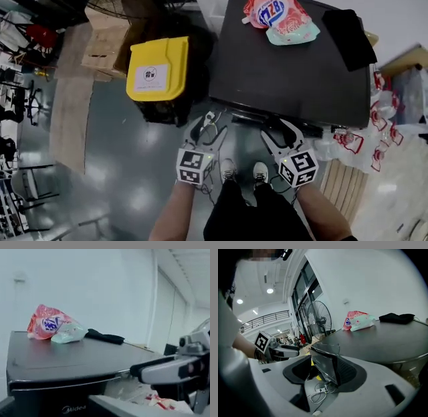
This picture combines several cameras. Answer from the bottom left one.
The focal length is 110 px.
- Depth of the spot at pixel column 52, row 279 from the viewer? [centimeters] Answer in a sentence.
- From the lens, the spot at pixel column 52, row 279 is about 81.8 centimeters away.
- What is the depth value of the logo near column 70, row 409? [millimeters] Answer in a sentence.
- The distance between the lens and the logo near column 70, row 409 is 151 millimeters.
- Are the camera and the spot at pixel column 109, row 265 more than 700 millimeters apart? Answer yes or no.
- Yes.
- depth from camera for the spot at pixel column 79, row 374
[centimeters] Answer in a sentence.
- Seen from the camera, the spot at pixel column 79, row 374 lies at a depth of 18.9 centimeters.
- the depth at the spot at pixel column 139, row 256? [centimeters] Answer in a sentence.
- Seen from the camera, the spot at pixel column 139, row 256 lies at a depth of 165.4 centimeters.
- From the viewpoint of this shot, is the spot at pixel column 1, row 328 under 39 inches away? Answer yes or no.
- Yes.
